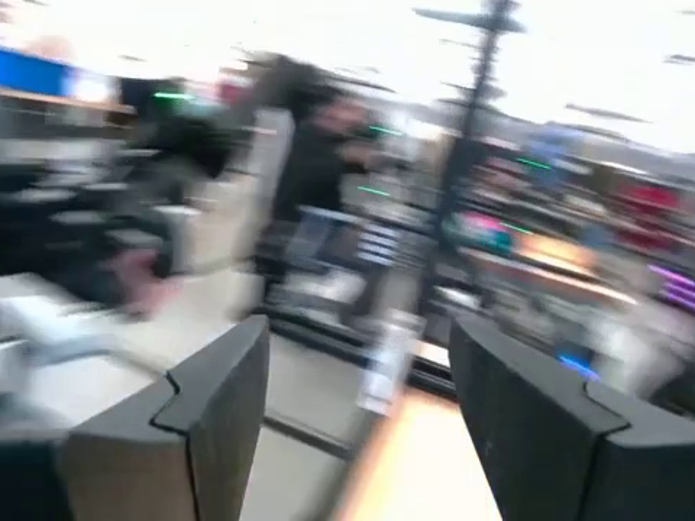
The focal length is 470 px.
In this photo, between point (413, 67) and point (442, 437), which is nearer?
point (442, 437)

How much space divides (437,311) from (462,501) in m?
0.26

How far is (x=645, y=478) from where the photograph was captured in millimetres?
54

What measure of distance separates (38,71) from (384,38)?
2.29 metres

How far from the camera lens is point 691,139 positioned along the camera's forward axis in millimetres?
2932

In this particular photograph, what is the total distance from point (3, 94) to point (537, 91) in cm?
339.4

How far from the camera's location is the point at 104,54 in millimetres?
3214

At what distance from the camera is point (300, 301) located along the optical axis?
2.681 ft

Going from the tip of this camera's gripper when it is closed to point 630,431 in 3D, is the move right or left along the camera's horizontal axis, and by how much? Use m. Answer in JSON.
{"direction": "right", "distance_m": 0.031}

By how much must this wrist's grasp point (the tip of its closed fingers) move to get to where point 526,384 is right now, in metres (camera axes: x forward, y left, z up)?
(-0.034, -0.024, -0.002)

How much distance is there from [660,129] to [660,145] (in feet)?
0.31

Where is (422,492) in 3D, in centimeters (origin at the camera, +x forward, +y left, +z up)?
(49.3, -7.7, -24.1)

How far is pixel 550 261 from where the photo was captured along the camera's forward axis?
205.4 centimetres

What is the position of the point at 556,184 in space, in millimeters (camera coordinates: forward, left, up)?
(3059, -1325, 484)

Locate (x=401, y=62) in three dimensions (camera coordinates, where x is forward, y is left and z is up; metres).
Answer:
(2.968, -0.337, 1.244)

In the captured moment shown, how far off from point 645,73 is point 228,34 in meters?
2.63

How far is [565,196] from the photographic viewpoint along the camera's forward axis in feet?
10.06

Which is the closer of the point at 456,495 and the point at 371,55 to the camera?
the point at 456,495

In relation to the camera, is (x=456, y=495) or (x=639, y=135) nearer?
(x=456, y=495)

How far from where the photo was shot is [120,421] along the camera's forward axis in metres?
0.06

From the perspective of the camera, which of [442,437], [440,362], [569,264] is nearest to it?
[442,437]

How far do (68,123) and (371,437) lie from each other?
11.036 ft

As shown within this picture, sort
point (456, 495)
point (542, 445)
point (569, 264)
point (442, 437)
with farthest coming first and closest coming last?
point (569, 264), point (442, 437), point (456, 495), point (542, 445)

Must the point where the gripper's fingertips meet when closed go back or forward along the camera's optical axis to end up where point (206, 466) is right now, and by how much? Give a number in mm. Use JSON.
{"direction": "back", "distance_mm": 46}

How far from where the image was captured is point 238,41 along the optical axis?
3.10m

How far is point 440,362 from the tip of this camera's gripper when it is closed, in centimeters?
70.9

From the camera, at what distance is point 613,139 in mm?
2988
